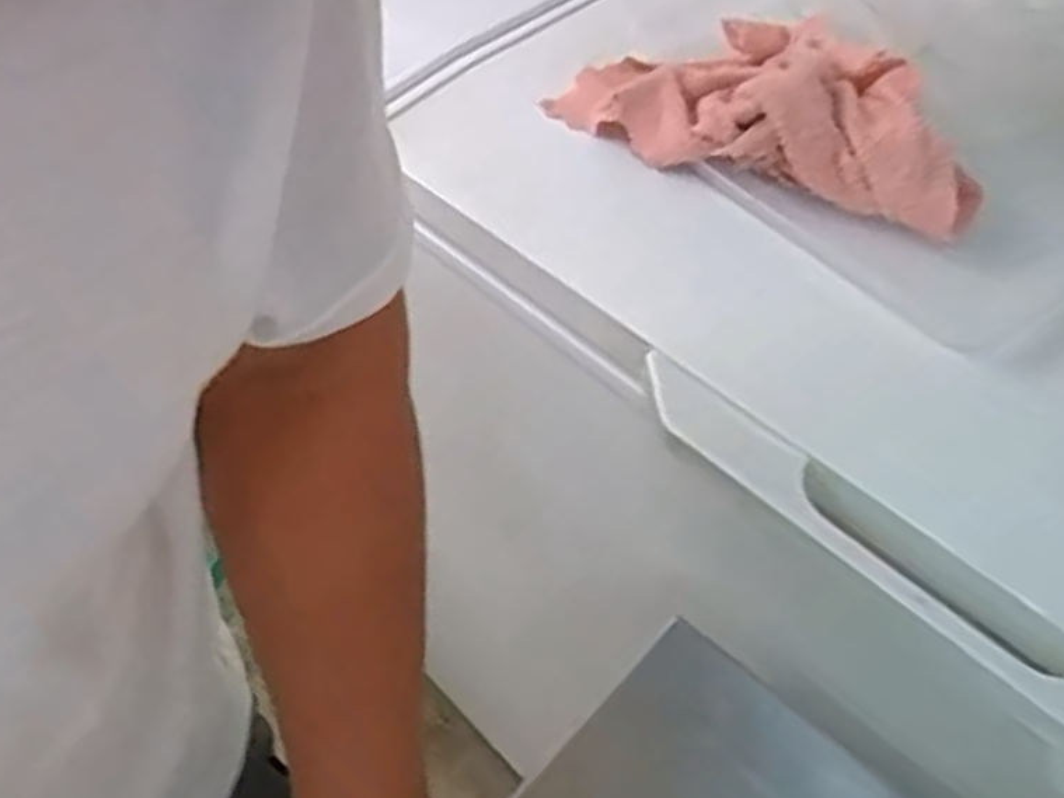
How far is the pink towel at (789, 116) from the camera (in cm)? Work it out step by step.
Edges: (541, 102), (973, 217)
Physical span ≈ 26.3 cm
Apparent span = √((973 − 541)² + (217 − 102)²) = 447 px
Focal length ≈ 940 px
Depth = focal length × physical span ÷ apparent span = 940 × 26.3 ÷ 447 = 55.3 cm
